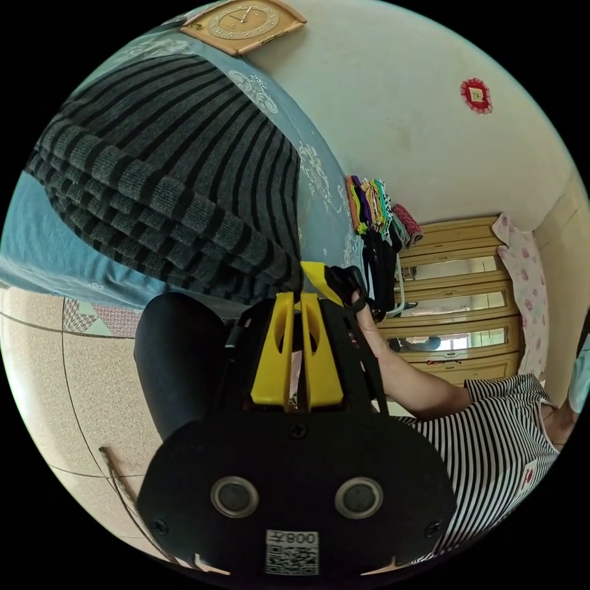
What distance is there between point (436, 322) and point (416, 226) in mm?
1390

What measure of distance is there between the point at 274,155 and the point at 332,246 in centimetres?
63.7

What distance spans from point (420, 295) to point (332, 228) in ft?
6.73

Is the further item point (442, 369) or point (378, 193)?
point (442, 369)

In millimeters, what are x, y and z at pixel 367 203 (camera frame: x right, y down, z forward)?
(628, -855, 1309)

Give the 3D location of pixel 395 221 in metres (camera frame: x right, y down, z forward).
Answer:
(1.170, -0.939, 1.727)

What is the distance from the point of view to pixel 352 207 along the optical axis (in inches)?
54.49

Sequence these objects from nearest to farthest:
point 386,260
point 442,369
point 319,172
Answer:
1. point 319,172
2. point 386,260
3. point 442,369

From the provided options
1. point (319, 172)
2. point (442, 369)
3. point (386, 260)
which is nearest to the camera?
point (319, 172)

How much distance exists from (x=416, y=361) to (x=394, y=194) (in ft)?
7.62

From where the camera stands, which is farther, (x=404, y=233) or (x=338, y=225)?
(x=404, y=233)

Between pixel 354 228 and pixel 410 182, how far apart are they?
3.663 ft

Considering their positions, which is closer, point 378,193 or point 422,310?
point 378,193

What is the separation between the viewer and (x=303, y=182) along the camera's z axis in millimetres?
720

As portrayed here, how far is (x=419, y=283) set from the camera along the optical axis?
2.19 meters

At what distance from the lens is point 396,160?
47.99 inches

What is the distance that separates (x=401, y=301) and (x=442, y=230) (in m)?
1.36

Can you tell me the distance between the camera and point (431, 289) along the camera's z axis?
6.854ft

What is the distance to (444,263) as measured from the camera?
1.98 metres

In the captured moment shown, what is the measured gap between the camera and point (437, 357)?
1922mm

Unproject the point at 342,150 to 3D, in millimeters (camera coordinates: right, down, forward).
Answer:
(423, -1399, 1212)

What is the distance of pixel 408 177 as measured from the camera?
140.1 cm

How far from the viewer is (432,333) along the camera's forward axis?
80.66 inches
